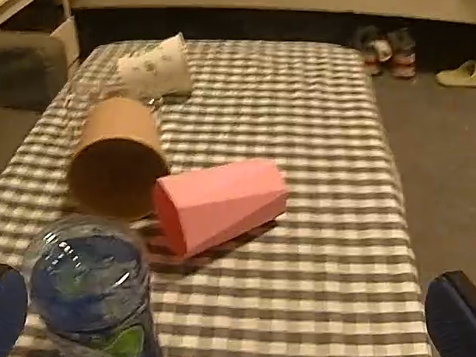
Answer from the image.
### Name the side of the pink faceted cup @ <222, 205> where the brown paper cup @ <117, 166> is, right or left.
left

### If the pink faceted cup @ <222, 205>'s image x-coordinate (increasing rightward) were mistakenly reported using the brown paper cup @ <117, 166>'s, would the value be too small or too large?
too small

### If the camera focused exactly on the pink faceted cup @ <222, 205>, would the white patterned cup @ <155, 67> be blurred because it lies behind the focus or in front of the focus?
behind the focus

